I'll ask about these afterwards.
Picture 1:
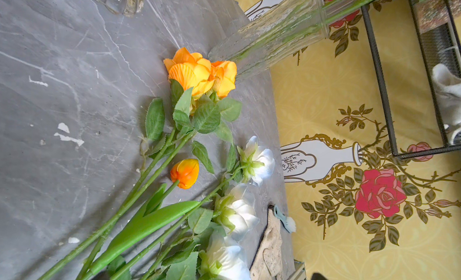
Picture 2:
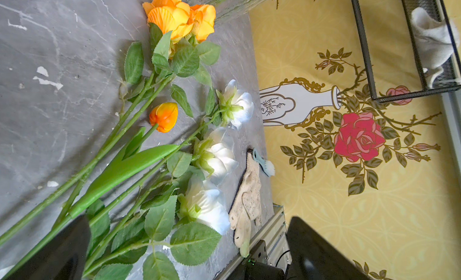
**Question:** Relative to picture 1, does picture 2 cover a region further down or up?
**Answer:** Down.

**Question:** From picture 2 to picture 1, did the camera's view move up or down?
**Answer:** Up.

